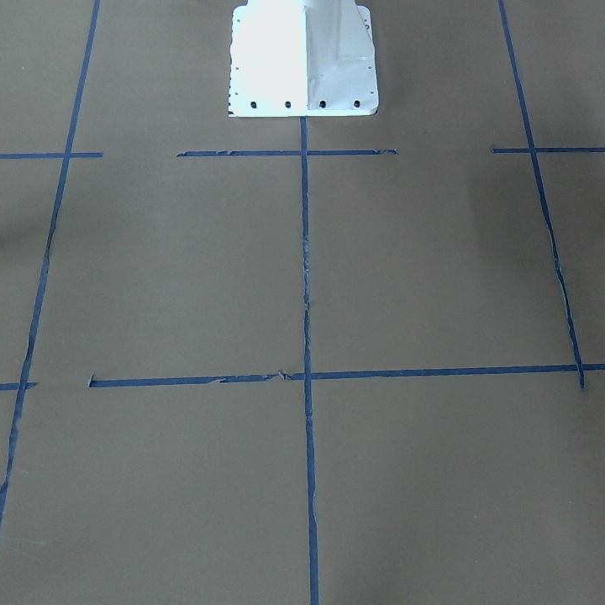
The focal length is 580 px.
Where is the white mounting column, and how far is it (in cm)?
(289, 58), 100.4 cm
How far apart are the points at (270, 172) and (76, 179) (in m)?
0.318
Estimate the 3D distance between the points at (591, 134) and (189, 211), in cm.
71.6
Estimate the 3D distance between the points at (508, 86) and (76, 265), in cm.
81.5
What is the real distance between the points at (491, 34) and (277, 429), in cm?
85.9
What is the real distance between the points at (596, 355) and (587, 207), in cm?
26.7
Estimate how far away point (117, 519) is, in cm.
74.8
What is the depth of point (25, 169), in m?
0.961
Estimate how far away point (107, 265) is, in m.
0.888
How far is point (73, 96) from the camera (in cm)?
102.0
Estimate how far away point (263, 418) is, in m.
0.810
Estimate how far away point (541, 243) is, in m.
0.945
